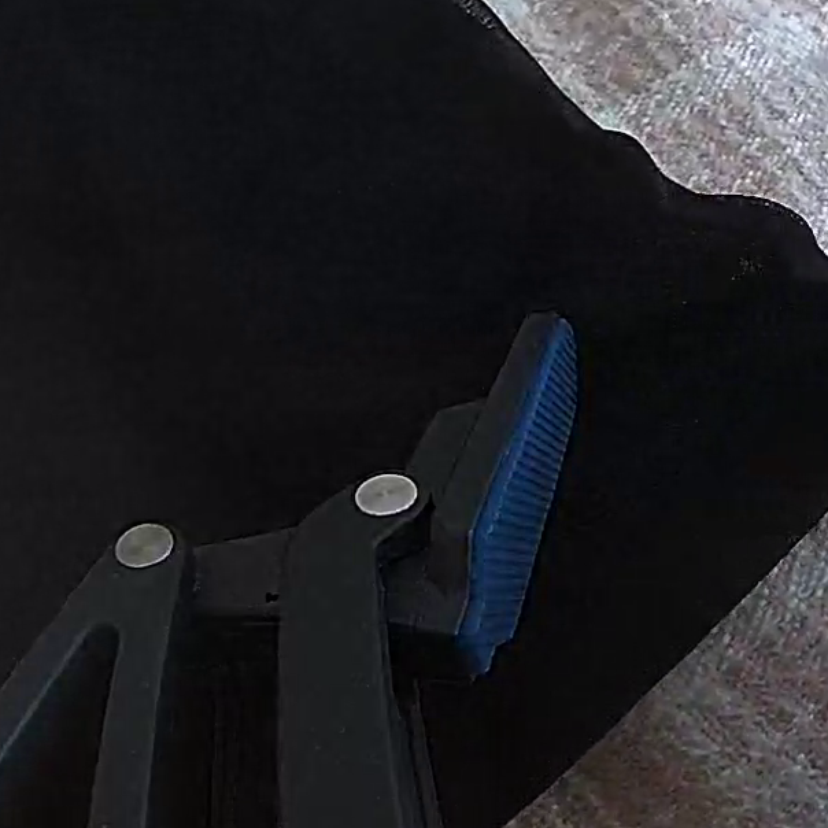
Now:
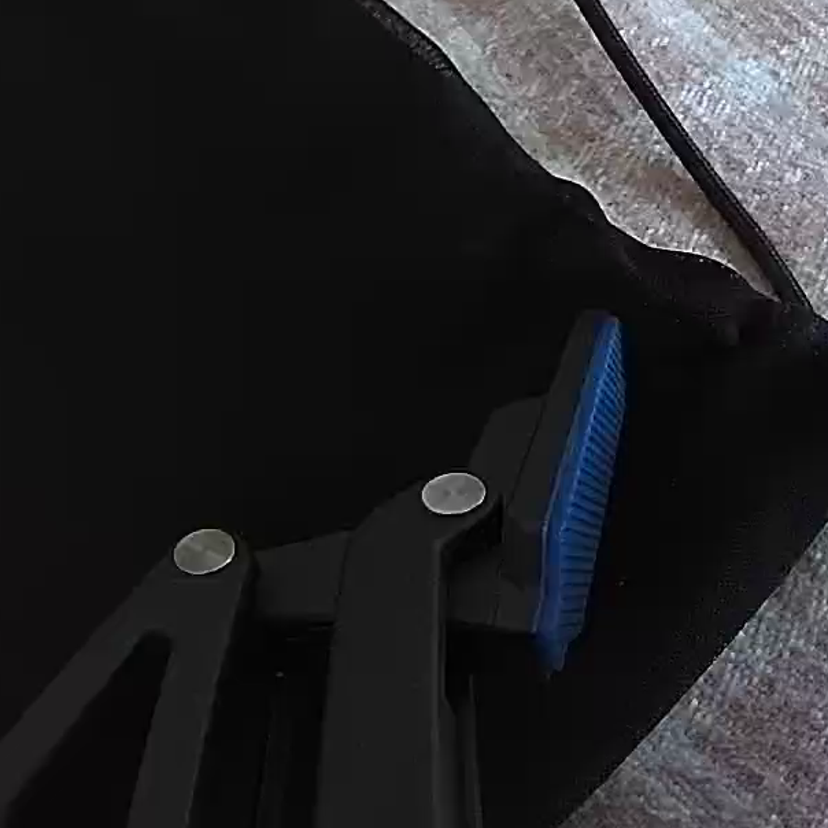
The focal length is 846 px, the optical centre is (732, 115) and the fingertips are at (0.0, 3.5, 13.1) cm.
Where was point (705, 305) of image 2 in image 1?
[746, 244]
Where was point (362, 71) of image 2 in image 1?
[414, 25]
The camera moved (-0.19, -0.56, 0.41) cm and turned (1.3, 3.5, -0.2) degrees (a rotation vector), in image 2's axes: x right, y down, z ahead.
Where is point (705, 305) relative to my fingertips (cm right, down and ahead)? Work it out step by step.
Same point in image 1: (746, 244)
Lens distortion: small
Without the rotation = (746, 244) rotated by (-1.3, -3.5, 0.2) degrees = (694, 264)
Parallax in y = 264 − 305 = -41 px
Pixels from centre = 264 − 115 = 149 px
Depth = (focal length × move down − pixels from centre × move ahead) / parallax = (846 × (-0.56) − 149 × 0.41) / (-41) = (-473.76 − 61.09) / (-41) = -534.85 / (-41) = 13.0 cm
Right of the camera = (x − centre x) × depth / focal length = (705 − 732) × 13.0 / 846 = -0.4 cm
Down from the camera = (y − centre y) × depth / focal length = (305 − 115) × 13.0 / 846 = 2.9 cm
From the fingertips = (right, down, depth) − fingertips = (-0.4, 2.9, 13.0) − (0.0, 3.5, 13.1) = (-0.4, -0.6, -0.1) cm
If I closed now, would that point be between the fingertips? yes
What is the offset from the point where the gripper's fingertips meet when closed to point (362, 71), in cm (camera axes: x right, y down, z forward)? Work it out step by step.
Same point in image 1: (414, 25)
Lens distortion: too large to triangulate
Depth ≈ 14.4 cm
Right of the camera ≈ -6.8 cm
Down from the camera ≈ -0.8 cm
From the fingertips = (right, down, depth) − fingertips = (-6.8, -0.8, 14.4) − (0.0, 3.5, 13.1) = (-6.8, -4.3, 1.3) cm
If I closed now, would that point be between the fingertips? no
